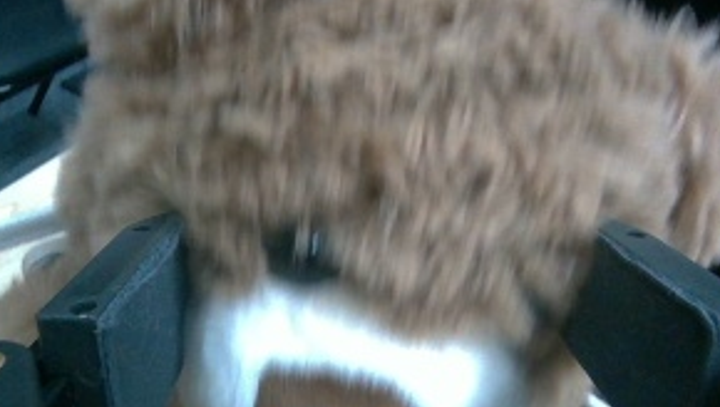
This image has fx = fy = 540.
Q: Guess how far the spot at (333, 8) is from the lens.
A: 3.8 inches
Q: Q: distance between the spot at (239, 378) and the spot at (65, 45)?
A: 37.0 inches
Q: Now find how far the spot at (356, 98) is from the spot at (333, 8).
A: 0.7 inches
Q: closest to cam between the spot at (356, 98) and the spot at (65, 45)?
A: the spot at (356, 98)
